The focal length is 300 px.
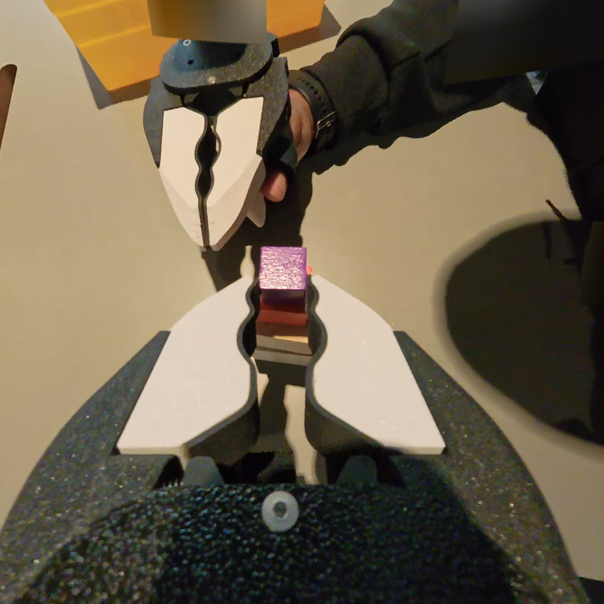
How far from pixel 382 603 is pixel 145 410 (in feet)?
0.186

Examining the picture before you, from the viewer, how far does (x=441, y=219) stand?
300mm

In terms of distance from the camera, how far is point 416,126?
334 millimetres

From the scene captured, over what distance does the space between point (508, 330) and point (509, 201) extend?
0.431 feet

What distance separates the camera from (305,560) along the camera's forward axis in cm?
4.4

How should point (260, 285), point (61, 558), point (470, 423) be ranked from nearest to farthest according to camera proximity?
point (61, 558) < point (470, 423) < point (260, 285)

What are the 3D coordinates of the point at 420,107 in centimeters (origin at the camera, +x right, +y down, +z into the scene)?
(11.3, -18.8, 30.5)

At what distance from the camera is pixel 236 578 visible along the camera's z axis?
0.042 m

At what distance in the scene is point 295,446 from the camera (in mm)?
229

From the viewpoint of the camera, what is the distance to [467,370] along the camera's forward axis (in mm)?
255

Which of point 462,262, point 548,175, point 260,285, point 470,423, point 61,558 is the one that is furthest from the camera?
point 548,175

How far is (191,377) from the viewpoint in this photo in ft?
0.253

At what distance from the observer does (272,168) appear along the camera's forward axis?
194mm

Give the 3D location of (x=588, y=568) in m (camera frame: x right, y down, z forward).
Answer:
(0.194, 0.181, 0.217)

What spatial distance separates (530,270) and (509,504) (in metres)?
0.291

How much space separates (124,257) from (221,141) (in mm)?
164

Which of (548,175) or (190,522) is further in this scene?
(548,175)

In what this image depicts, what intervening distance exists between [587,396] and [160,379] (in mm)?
321

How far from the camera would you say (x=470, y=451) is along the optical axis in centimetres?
6.5

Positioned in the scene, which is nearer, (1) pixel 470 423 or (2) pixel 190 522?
(2) pixel 190 522

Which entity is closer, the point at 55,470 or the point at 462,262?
the point at 55,470

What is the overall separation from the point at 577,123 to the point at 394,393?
380 millimetres

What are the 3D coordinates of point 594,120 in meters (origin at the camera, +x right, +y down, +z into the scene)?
(0.254, -0.159, 0.285)
